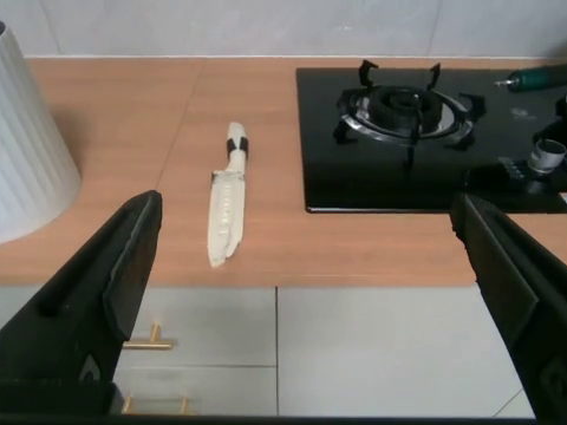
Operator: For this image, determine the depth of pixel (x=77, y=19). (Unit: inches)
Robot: 28.2 inches
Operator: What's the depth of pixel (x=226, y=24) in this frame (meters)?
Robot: 0.721 meters
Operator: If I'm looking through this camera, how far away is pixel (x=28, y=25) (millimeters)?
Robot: 727 millimeters
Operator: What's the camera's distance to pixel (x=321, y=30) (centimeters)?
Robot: 72.7 centimeters
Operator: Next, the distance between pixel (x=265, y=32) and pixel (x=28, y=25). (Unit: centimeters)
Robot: 45.1 centimeters
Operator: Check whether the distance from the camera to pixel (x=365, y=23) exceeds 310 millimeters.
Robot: Yes
